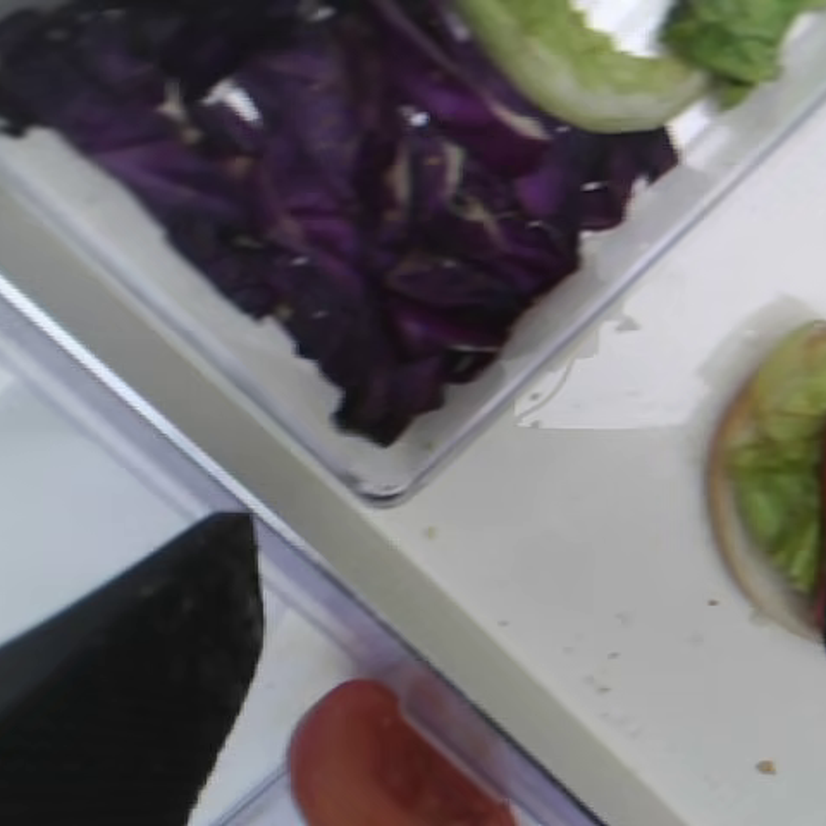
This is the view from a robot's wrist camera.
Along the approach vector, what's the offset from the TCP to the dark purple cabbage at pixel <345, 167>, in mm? Approx. 100 millimetres.
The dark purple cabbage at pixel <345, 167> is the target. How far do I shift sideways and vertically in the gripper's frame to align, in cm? It's 4.6 centimetres left and 4.3 centimetres up.
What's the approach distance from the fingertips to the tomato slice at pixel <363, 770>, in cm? 5.8 centimetres along the approach axis.
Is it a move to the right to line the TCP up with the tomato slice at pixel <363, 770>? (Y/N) N
